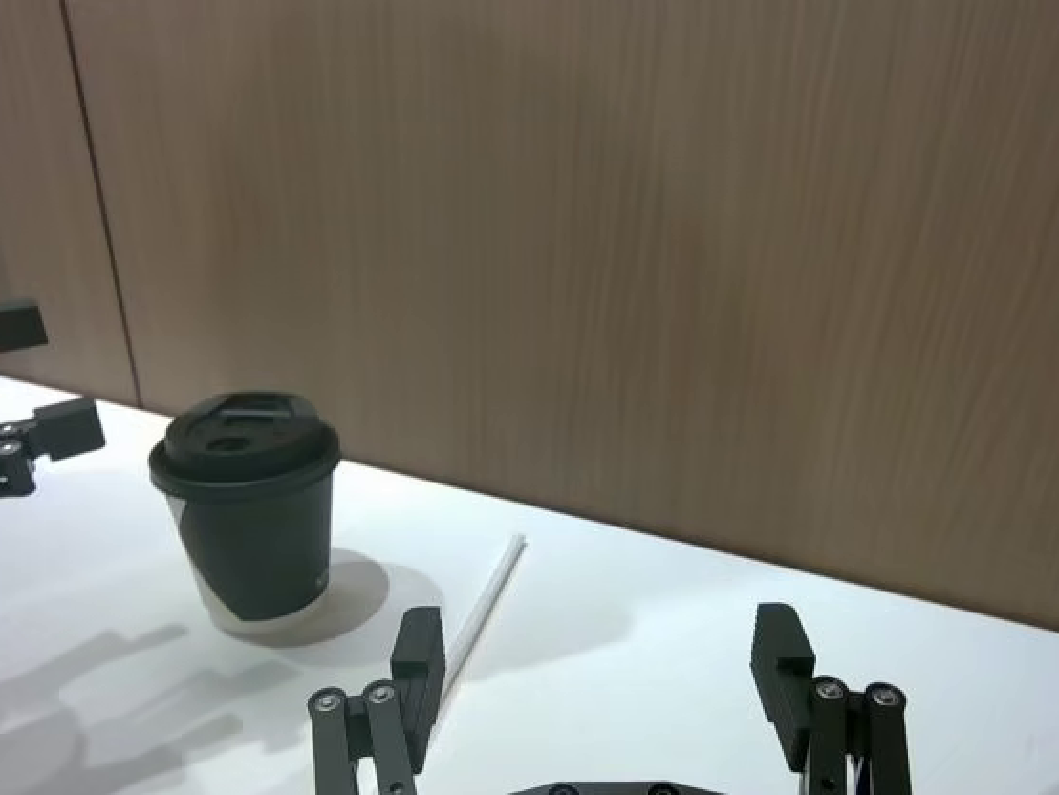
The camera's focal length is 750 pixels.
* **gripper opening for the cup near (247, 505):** 7.8 centimeters
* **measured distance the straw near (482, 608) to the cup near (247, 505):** 13.9 centimeters
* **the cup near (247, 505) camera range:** 34.5 centimeters
